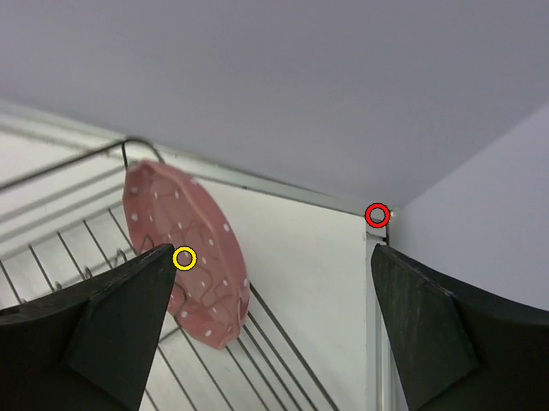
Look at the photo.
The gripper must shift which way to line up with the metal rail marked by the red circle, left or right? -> Right.
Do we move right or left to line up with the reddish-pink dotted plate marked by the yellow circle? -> Left.
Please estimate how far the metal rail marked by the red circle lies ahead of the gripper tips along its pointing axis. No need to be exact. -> 27 centimetres.
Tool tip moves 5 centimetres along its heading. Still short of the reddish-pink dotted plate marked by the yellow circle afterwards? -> Yes.
